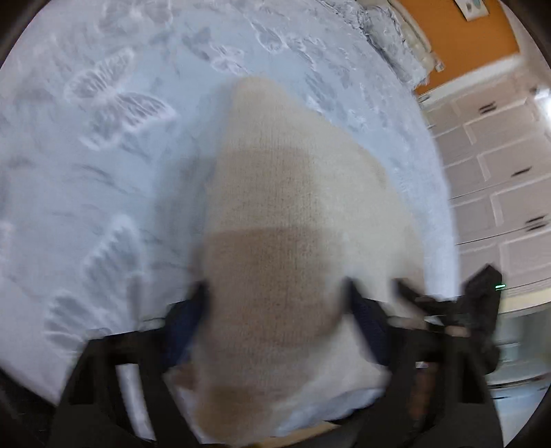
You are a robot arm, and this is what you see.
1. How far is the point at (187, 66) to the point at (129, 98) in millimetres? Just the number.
74
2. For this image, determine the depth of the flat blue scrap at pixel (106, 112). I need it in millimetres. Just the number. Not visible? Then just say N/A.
N/A
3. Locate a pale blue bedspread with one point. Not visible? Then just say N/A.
(103, 172)
